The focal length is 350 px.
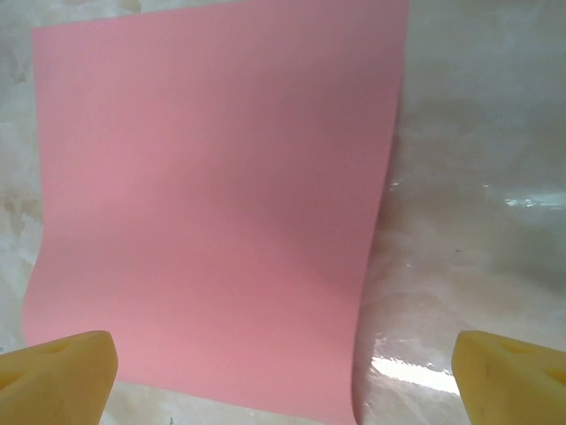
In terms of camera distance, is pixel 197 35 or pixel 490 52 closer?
pixel 490 52

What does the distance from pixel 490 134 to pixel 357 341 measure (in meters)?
0.088

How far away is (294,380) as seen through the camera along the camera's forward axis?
149 millimetres

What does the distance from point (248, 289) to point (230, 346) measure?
0.101ft

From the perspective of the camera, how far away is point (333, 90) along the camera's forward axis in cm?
12.8

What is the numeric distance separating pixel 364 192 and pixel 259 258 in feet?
0.170

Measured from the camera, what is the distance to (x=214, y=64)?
145 millimetres

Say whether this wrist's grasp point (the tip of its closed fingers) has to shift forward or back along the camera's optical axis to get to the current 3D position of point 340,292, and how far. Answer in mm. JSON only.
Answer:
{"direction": "forward", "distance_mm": 43}

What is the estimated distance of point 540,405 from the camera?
0.063 meters

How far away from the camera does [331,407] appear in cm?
14.5

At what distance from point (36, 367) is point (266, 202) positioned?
93 mm

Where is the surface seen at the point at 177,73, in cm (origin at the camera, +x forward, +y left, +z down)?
(15.2, 4.7, -6.2)

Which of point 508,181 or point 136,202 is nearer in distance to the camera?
point 508,181

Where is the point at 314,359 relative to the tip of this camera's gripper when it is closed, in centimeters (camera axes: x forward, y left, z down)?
(5.1, -1.2, 2.4)

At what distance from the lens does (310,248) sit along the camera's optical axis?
139mm

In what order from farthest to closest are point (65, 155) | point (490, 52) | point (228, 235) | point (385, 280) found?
point (65, 155) > point (228, 235) > point (385, 280) > point (490, 52)

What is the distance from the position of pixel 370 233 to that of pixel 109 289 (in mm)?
141

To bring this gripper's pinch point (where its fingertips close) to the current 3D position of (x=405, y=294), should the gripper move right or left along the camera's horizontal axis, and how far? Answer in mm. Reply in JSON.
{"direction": "right", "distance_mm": 44}

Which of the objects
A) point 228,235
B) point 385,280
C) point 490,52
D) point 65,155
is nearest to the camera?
point 490,52

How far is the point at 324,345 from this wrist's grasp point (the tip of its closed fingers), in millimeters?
54

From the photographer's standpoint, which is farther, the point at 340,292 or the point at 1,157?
the point at 1,157

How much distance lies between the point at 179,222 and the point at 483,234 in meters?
0.124

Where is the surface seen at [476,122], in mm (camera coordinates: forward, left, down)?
(113, -63, -31)

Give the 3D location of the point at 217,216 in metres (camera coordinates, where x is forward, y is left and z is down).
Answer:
(0.153, 0.029, 0.000)

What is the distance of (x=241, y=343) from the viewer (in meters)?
0.157

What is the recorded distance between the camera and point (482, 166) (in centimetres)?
11.3

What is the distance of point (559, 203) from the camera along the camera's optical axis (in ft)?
0.351
